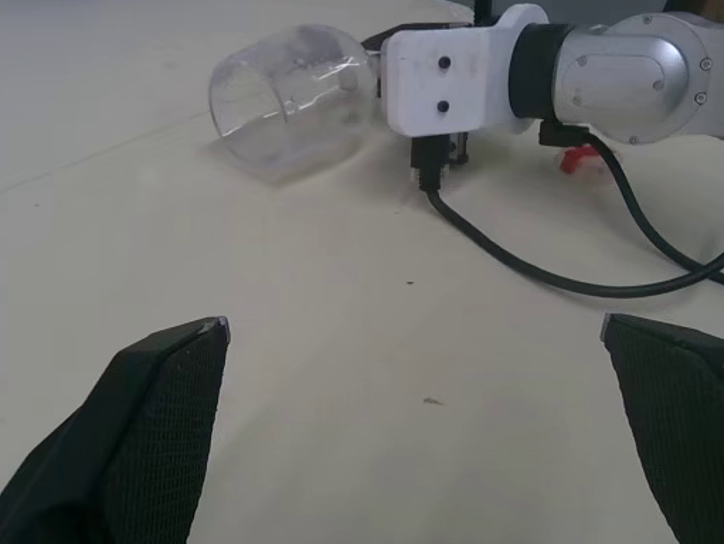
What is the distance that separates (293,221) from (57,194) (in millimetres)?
116

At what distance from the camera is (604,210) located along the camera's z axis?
1.029 ft

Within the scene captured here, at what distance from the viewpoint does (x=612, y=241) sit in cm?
29.1

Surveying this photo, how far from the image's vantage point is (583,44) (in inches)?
9.68

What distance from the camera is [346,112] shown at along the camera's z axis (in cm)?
30.3

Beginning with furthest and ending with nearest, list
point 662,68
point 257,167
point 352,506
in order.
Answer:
1. point 257,167
2. point 662,68
3. point 352,506

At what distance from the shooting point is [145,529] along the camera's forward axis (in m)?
0.067

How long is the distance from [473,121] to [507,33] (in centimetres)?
4.2

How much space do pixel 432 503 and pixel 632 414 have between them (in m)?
0.094

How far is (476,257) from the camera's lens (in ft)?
0.889

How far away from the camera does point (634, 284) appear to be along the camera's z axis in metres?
0.266

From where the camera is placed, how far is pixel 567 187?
32.9 cm

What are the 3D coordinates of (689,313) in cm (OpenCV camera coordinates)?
(15.1, 1.9, 25.3)

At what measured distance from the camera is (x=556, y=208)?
1.018ft

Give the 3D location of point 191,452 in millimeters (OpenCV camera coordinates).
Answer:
(-25, 27, 83)

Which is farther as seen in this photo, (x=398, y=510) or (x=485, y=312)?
(x=485, y=312)

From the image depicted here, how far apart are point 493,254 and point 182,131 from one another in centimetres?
19.8

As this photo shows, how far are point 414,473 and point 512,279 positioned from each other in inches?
4.57

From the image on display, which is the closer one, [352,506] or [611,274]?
[352,506]

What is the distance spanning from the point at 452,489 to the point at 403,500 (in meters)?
0.016

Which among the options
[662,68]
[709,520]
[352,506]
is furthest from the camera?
[662,68]

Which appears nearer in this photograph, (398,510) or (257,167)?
(398,510)

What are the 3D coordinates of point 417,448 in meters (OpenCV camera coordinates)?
(0.019, 0.059, 0.186)
